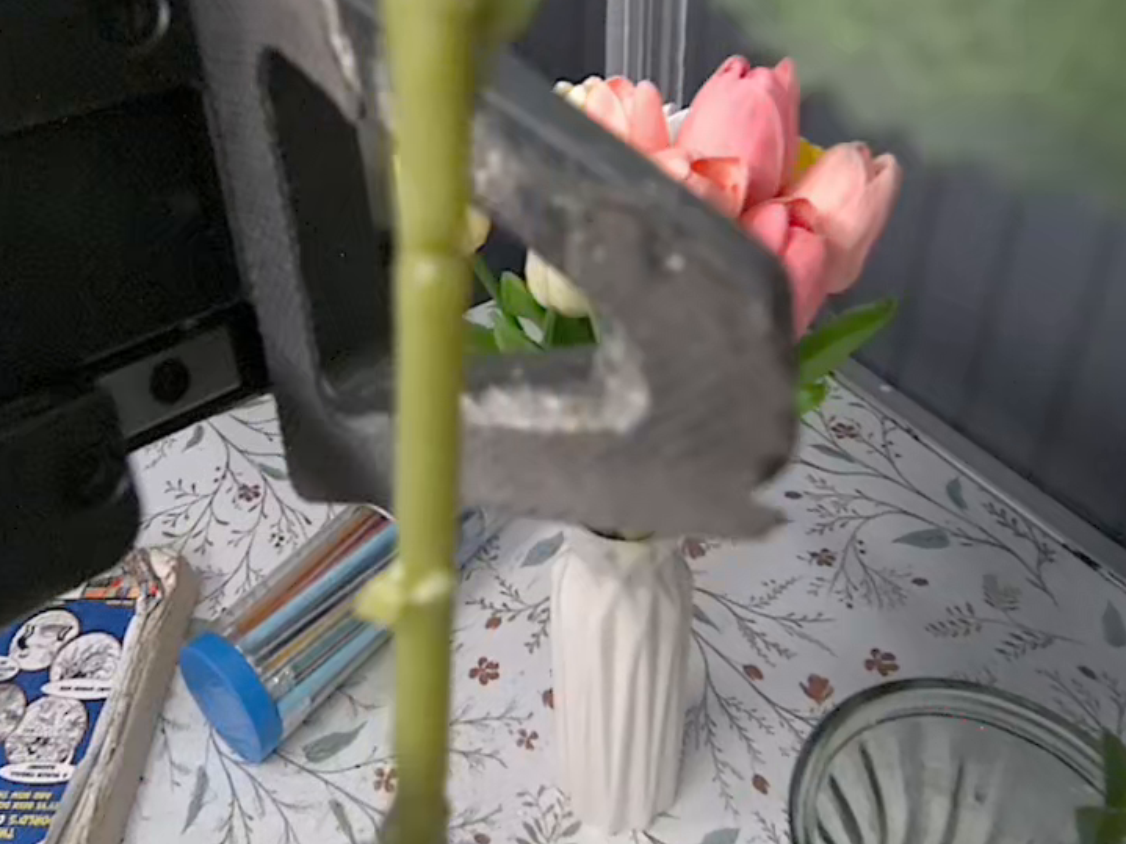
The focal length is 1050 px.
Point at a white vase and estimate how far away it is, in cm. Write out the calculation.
Pixel: (616, 581)
Opposite edges: (554, 683), (695, 673)
Span in pixels = sqrt((695 - 554)^2 + (683 - 673)^2) = 141 px
True span: about 6.0 cm
Depth = focal length * true span / span in pixels = 1050 * 6.0 / 141 = 44.7 cm
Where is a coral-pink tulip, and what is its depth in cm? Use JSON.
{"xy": [855, 183], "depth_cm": 31.7}
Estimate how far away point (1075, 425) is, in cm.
62.6
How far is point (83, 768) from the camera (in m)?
0.523
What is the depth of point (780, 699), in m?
0.554
